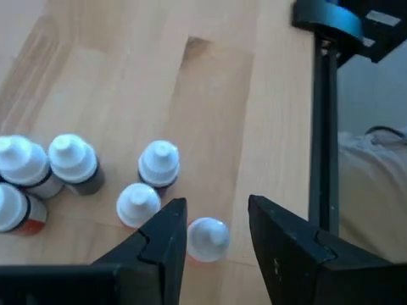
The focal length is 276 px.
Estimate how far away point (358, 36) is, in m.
0.21
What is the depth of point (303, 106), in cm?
18.3
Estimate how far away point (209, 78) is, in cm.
17.8
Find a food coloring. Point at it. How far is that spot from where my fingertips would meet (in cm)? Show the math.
Where the fingertips would meet: at (215, 204), depth ~ 11.0 cm
Food coloring: at (28, 173), depth ~ 10.6 cm
Ahead = object depth - fingertip depth = 10.6 - 11.0 = -0.4 cm
Right of the fingertips ~ -7.3 cm
Down from the fingertips ~ -1.2 cm
Distance = sqrt(ahead**2 + right**2 + down**2) = sqrt((-0.4)**2 + (-7.3)**2 + (-1.2)**2) = 7.4 cm
